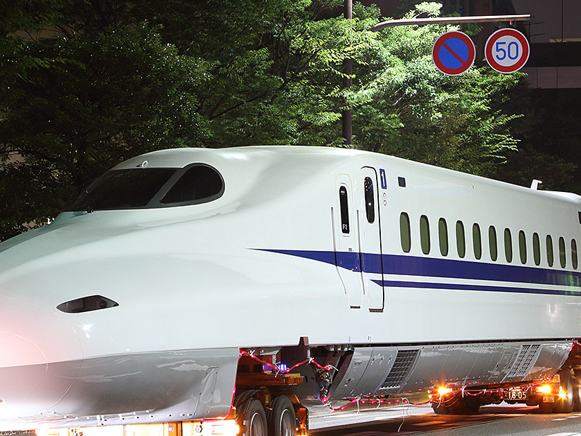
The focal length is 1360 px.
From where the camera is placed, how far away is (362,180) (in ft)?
51.2

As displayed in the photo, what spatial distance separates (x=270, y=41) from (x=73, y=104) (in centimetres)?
1124

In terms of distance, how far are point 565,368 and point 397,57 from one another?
13032 millimetres

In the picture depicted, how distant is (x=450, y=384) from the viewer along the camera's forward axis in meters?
18.5

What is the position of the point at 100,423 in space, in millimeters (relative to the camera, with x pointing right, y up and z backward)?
(-1735, -1875, -12373)

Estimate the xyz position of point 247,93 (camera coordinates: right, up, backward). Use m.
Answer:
(-0.90, 2.61, -28.36)

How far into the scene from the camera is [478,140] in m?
39.9

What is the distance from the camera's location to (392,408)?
86.2 ft

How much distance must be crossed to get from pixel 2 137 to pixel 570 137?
152 feet

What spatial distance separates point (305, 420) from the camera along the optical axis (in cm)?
1531

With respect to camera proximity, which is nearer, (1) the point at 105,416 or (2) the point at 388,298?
(1) the point at 105,416

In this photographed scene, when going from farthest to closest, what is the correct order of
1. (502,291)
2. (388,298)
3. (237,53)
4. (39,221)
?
(237,53)
(39,221)
(502,291)
(388,298)

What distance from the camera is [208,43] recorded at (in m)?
27.7

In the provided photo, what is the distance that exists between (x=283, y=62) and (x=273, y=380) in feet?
57.8

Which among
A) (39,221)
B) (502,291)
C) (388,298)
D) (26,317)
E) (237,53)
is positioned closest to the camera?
(26,317)

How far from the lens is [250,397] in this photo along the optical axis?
13889 millimetres

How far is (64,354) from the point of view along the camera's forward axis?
11.4 m

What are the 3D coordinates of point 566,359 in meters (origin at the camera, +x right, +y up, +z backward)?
(4.60, -2.36, -22.74)

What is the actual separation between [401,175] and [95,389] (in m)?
6.15

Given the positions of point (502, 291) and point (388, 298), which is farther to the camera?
point (502, 291)

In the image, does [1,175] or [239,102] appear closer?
[1,175]

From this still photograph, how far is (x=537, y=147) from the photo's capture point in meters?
62.6

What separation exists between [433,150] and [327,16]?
8305mm
